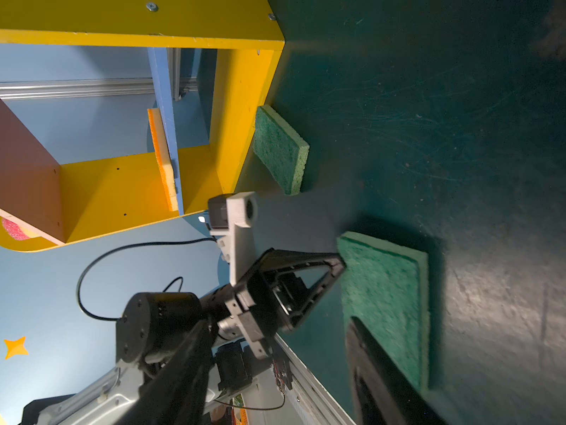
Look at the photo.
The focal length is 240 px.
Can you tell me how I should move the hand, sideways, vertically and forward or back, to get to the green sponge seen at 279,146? 11 mm right, 1 mm up and 236 mm forward.
